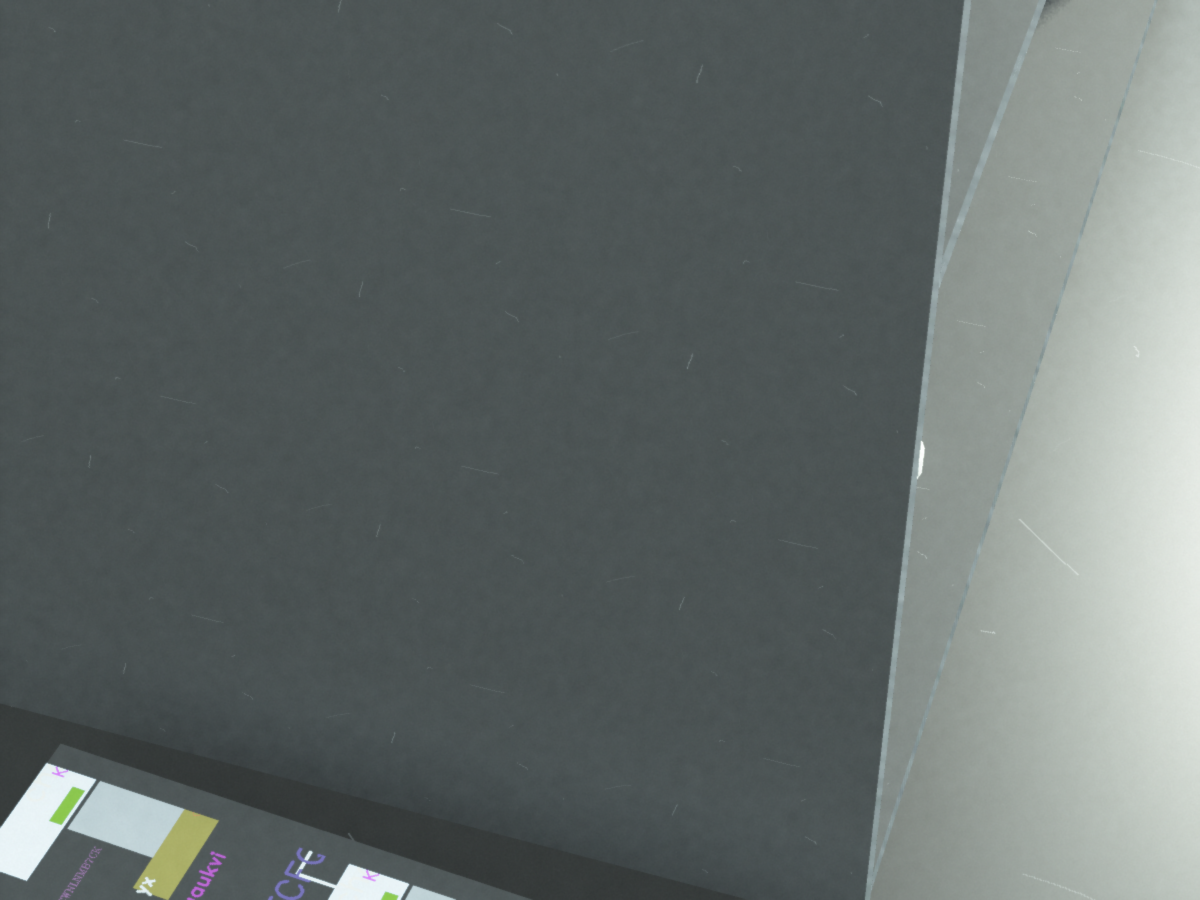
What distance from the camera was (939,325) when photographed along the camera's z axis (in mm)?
713

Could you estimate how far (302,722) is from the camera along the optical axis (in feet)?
1.967

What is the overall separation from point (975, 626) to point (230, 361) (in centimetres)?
20.2

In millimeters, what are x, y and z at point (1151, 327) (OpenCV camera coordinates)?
(141, -31, 723)

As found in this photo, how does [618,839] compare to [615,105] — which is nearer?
[615,105]

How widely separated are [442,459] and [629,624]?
0.163 feet

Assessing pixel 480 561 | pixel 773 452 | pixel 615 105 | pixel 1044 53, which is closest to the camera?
pixel 615 105

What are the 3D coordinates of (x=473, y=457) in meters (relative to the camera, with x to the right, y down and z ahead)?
(-0.024, 0.001, 0.528)

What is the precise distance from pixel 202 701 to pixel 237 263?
0.422ft

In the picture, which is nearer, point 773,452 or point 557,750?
point 773,452

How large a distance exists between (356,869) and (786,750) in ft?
0.291

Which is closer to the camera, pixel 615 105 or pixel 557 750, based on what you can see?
pixel 615 105

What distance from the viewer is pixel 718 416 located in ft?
1.644

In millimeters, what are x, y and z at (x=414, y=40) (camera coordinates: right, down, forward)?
(-30, -67, 466)

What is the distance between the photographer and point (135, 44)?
0.486 metres

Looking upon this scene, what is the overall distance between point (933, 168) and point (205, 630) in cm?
21.1

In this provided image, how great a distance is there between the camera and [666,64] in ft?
1.485

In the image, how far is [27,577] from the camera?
59.6cm

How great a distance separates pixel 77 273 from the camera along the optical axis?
52.9 cm

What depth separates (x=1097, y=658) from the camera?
641 millimetres

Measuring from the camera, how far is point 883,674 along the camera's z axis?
1.746 feet

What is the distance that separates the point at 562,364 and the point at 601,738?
10.0 cm

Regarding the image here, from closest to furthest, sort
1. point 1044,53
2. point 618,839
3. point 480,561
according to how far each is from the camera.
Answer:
point 480,561 < point 618,839 < point 1044,53
